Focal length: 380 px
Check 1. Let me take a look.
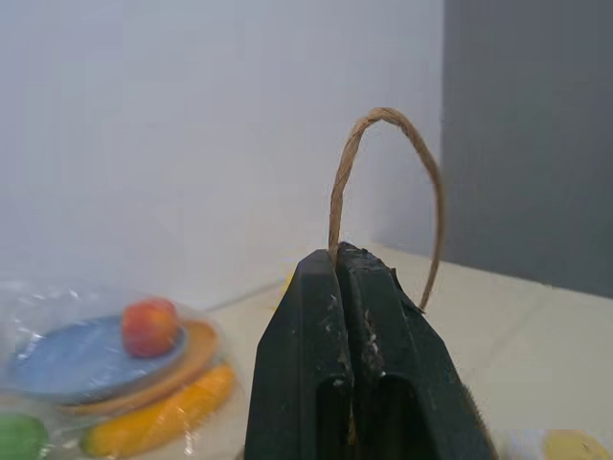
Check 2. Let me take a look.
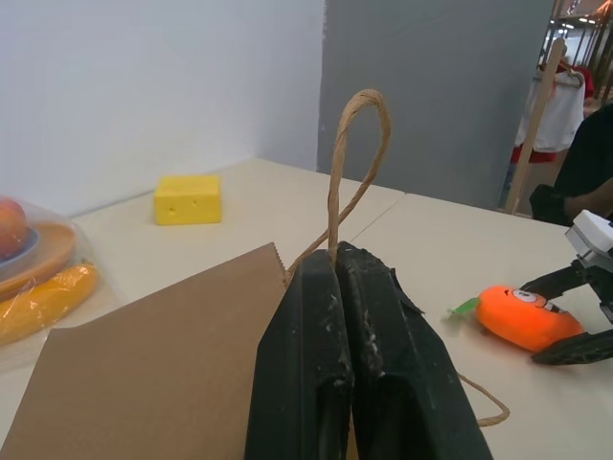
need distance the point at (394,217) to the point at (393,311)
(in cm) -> It comes to 54.3 centimetres.
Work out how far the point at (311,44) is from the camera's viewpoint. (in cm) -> Around 95.4 centimetres.
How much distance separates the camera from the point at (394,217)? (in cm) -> 59.5 centimetres or so.
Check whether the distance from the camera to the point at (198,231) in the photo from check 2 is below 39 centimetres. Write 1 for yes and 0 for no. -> 0
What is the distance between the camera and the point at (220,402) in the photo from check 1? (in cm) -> 39.6 centimetres from the camera.
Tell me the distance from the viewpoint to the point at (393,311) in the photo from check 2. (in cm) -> Approximately 6.7 centimetres.
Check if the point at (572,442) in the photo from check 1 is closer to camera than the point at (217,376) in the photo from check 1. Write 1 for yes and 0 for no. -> 1
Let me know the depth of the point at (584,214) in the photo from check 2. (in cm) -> That's 32.2 centimetres.
